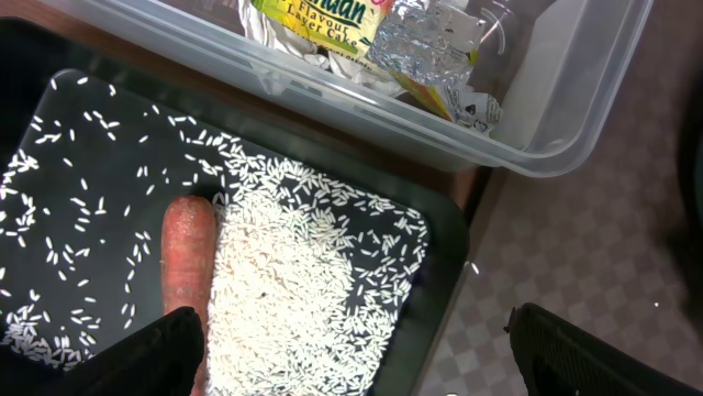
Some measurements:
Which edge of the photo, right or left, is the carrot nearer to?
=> left
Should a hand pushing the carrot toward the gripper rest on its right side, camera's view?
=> no
